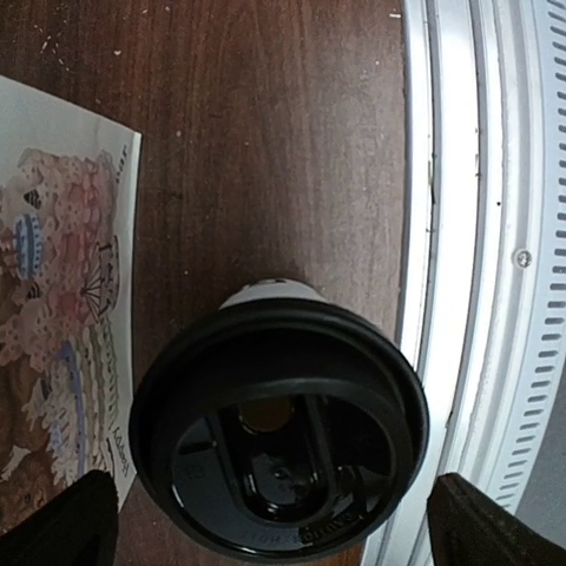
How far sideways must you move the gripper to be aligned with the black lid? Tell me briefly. Around 0.001 m right.
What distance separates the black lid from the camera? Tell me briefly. Roughly 0.095 m.
